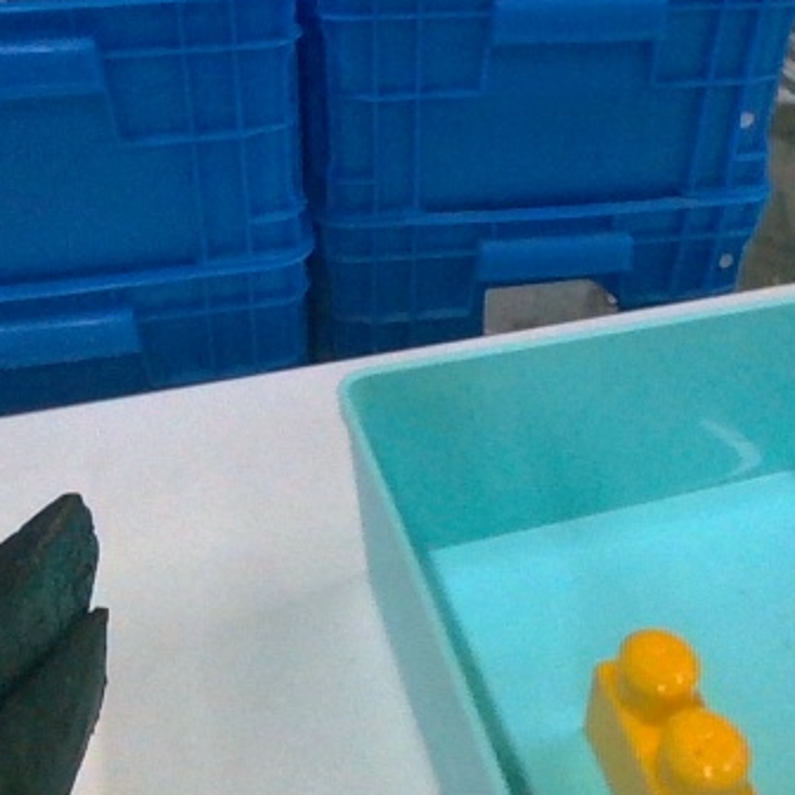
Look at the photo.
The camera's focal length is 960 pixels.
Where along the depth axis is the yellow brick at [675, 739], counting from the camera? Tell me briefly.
Looks like 11.1 in.
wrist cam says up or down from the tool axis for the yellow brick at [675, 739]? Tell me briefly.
Looks like down.
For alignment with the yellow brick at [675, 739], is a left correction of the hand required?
Nope
